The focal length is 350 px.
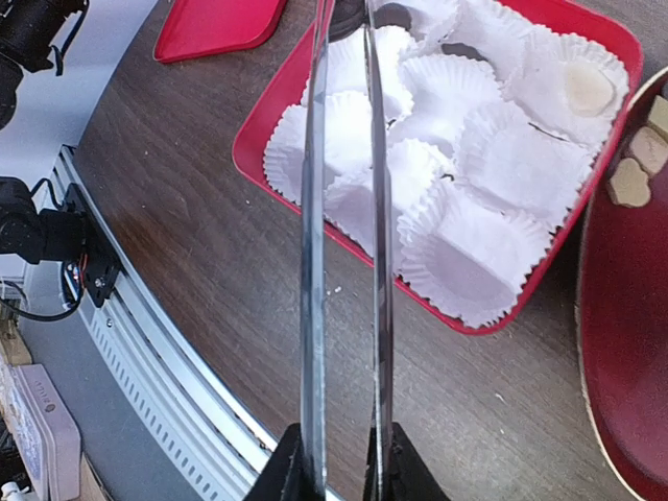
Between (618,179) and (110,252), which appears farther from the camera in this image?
(110,252)

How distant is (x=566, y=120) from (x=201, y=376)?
1.094 feet

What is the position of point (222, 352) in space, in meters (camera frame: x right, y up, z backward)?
(-0.095, -0.085, -0.270)

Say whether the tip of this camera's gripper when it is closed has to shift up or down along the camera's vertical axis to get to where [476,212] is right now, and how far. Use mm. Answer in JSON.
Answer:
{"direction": "up", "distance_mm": 74}

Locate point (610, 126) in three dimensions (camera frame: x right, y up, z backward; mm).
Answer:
(150, 67, -149)

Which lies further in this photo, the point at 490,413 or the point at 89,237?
the point at 89,237

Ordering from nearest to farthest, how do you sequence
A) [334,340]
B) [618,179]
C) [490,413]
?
[618,179] → [490,413] → [334,340]

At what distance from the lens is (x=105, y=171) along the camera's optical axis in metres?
0.38

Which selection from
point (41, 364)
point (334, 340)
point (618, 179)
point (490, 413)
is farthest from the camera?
point (41, 364)

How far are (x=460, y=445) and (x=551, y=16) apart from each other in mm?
266

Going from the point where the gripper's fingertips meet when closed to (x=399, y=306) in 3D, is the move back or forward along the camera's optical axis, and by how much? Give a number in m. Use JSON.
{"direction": "forward", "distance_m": 0.123}

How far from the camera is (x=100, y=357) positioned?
34.6cm

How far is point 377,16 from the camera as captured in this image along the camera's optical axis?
0.21 metres

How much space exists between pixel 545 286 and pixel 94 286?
1.443ft

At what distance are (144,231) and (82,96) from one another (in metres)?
0.31

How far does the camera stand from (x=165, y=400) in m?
0.29

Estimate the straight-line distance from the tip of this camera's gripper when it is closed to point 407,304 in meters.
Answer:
0.13

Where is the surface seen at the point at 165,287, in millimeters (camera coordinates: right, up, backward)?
(-163, -37, -304)

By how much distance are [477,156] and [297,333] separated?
0.17m

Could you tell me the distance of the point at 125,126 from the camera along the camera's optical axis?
0.37 metres

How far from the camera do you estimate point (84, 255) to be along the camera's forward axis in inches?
13.95

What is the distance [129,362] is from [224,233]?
0.629ft

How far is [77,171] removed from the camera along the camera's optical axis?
416mm

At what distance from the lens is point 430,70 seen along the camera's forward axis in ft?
0.63

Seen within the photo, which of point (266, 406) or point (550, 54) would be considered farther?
point (266, 406)

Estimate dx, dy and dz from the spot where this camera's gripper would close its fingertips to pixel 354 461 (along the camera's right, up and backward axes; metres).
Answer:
(0.009, -0.096, -0.125)

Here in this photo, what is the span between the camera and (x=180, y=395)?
0.29 meters
